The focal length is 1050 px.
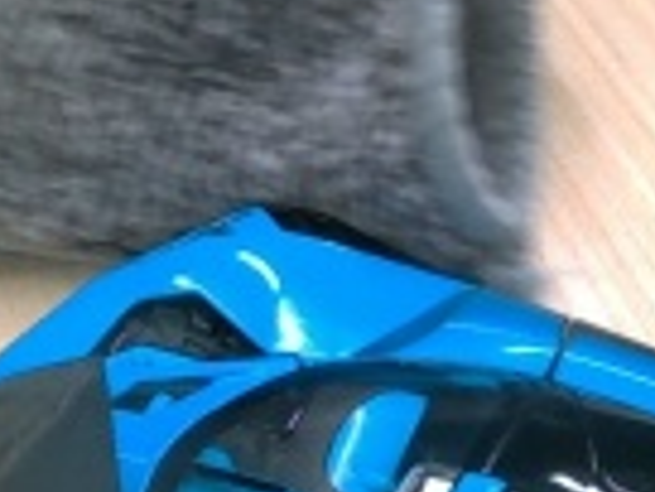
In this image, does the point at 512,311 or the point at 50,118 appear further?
the point at 50,118

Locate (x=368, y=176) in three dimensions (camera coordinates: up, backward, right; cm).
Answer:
(0.8, -12.6, 0.5)

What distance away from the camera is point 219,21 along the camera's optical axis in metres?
0.124

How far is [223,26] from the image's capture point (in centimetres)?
12.4

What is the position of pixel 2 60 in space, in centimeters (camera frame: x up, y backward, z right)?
(2.1, -12.8, -3.6)

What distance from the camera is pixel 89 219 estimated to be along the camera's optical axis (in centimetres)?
13.9

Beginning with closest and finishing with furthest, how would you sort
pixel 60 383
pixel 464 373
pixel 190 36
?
1. pixel 60 383
2. pixel 464 373
3. pixel 190 36

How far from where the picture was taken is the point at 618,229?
144 mm

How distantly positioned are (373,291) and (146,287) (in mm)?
25

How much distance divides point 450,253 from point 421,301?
0.019 m

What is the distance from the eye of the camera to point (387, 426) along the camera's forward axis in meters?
0.101

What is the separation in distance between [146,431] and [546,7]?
0.338ft

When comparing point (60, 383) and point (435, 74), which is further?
point (435, 74)

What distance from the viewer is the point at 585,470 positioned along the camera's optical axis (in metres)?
0.093

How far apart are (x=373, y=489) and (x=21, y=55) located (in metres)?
0.066

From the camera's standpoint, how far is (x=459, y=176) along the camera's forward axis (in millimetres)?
123

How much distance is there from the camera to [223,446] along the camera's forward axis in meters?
0.103

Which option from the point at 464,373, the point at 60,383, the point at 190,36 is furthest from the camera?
the point at 190,36

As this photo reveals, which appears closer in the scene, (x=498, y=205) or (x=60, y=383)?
(x=60, y=383)

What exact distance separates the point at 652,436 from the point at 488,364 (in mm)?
19

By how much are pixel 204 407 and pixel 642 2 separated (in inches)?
4.19

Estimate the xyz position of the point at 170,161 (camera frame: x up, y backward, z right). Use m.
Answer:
(0.010, -0.133, -0.018)

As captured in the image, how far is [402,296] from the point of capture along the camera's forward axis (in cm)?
11.1
